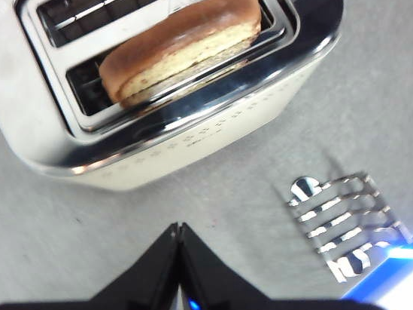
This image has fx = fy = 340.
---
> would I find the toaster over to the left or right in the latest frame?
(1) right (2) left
(2) left
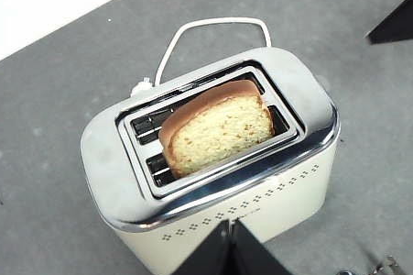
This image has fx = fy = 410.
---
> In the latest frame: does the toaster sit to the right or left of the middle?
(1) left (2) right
(2) right
